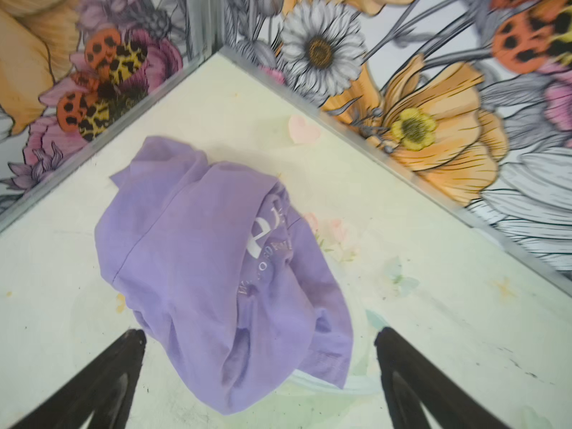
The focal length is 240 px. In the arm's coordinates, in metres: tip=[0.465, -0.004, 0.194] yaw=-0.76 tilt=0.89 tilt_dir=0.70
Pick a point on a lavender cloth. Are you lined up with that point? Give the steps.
Lavender cloth: pixel (211, 258)
Where the gripper would land if it went straight down: (239, 333)
Gap right in the image ~ -0.025 m
Gap up in the image ~ 0.048 m
Image right, in the arm's axes = (cos(yaw), sin(yaw)) = (cos(-0.76), sin(-0.76)) = (0.725, -0.689)
Image up, in the arm's axes = (-sin(yaw), cos(yaw)) = (0.689, 0.725)
Move = gap right * image right + gap up * image up = -0.025 * (0.725, -0.689) + 0.048 * (0.689, 0.725) = (0.015, 0.052) m
Target = tip + move = (0.465, -0.004) + (0.015, 0.052) = (0.480, 0.048) m
Distance to move = sqrt(0.015**2 + 0.052**2) = 0.054 m
Lined up (within 0.02 m)? 0.054 >= 0.02, so no
